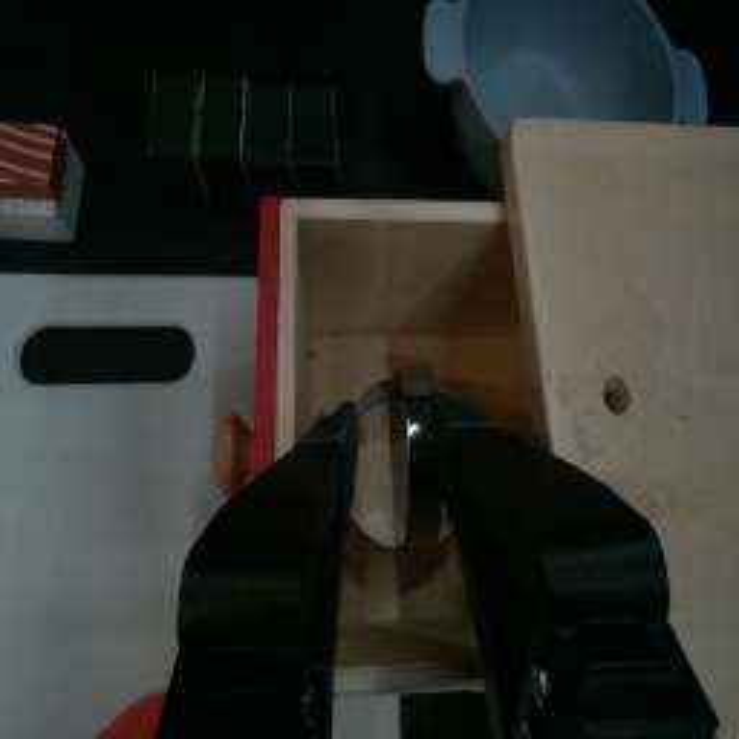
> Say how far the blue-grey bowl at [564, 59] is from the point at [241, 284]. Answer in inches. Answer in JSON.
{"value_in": 9.6}
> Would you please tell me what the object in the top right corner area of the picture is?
It is a blue-grey bowl with small side handles.
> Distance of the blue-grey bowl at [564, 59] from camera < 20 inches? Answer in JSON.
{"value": true}
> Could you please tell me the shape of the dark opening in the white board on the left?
A rounded, elongated slot
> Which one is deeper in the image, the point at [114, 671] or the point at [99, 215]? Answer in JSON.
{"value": "point at [99, 215]"}
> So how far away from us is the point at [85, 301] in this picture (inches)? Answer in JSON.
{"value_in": 10.1}
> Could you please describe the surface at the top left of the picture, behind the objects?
It is a dark, nearly black surface.
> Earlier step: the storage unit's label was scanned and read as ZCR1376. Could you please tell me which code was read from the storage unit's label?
The code read from the label was ZCR1376.
